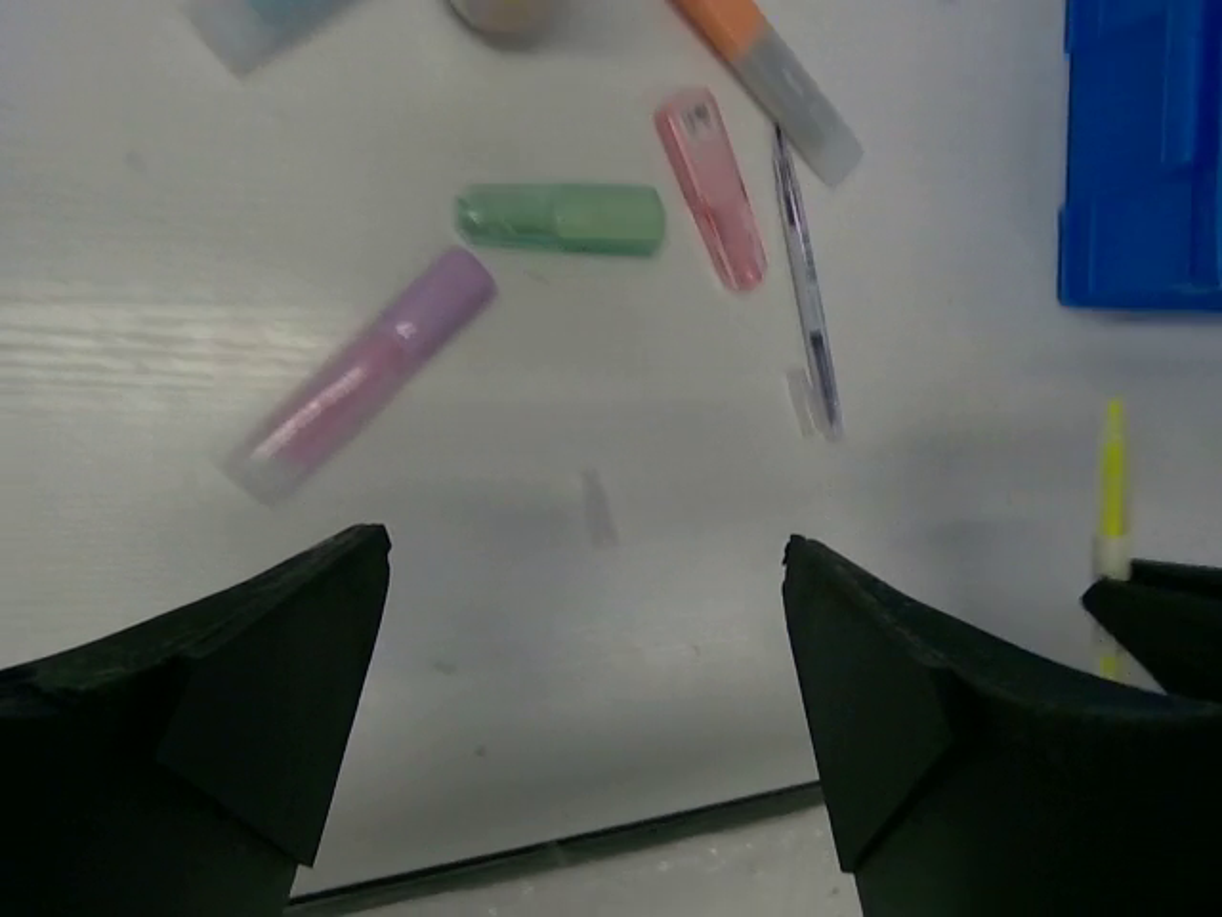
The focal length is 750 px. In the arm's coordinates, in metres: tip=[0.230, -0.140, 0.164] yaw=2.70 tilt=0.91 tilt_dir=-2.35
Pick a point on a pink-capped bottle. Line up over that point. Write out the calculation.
Pink-capped bottle: pixel (325, 415)
Where the gripper would land: (439, 489)
Error right in the picture ≈ -0.041 m
Error up in the picture ≈ 0.028 m
Picture right, in the arm's axes = (cos(yaw), sin(yaw)) = (cos(2.70), sin(2.70)) = (-0.904, 0.427)
Picture up, in the arm's axes = (-sin(yaw), cos(yaw)) = (-0.427, -0.904)
Move = error right · picture right + error up · picture up = -0.041 · (-0.904, 0.427) + 0.028 · (-0.427, -0.904) = (0.025, -0.043) m
New position = tip + move = (0.230, -0.140) + (0.025, -0.043) = (0.255, -0.183) m
Distance to move = √(0.025² + (-0.043)²) = 0.050 m
Lined up to begin with (within 0.02 m)? 0.050 ≥ 0.02, so no
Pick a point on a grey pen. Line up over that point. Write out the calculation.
Grey pen: pixel (799, 249)
Where the gripper would land: (439, 489)
Error right in the picture ≈ 0.163 m
Error up in the picture ≈ 0.108 m
Picture right, in the arm's axes = (cos(yaw), sin(yaw)) = (cos(2.70), sin(2.70)) = (-0.904, 0.427)
Picture up, in the arm's axes = (-sin(yaw), cos(yaw)) = (-0.427, -0.904)
Move = error right · picture right + error up · picture up = 0.163 · (-0.904, 0.427) + 0.108 · (-0.427, -0.904) = (-0.193, -0.028) m
New position = tip + move = (0.230, -0.140) + (-0.193, -0.028) = (0.037, -0.168) m
Distance to move = √((-0.193)² + (-0.028)²) = 0.195 m
Lined up to begin with (within 0.02 m)? 0.195 ≥ 0.02, so no
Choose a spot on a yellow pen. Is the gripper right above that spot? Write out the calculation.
Yellow pen: pixel (1114, 549)
Where the gripper would land: (439, 489)
Error right in the picture ≈ 0.180 m
Error up in the picture ≈ -0.011 m
Picture right, in the arm's axes = (cos(yaw), sin(yaw)) = (cos(2.70), sin(2.70)) = (-0.904, 0.427)
Picture up, in the arm's axes = (-sin(yaw), cos(yaw)) = (-0.427, -0.904)
Move = error right · picture right + error up · picture up = 0.180 · (-0.904, 0.427) + (-0.011) · (-0.427, -0.904) = (-0.158, 0.087) m
New position = tip + move = (0.230, -0.140) + (-0.158, 0.087) = (0.072, -0.053) m
Distance to move = √((-0.158)² + 0.087²) = 0.180 m
Lined up (within 0.02 m)? 0.180 ≥ 0.02, so no
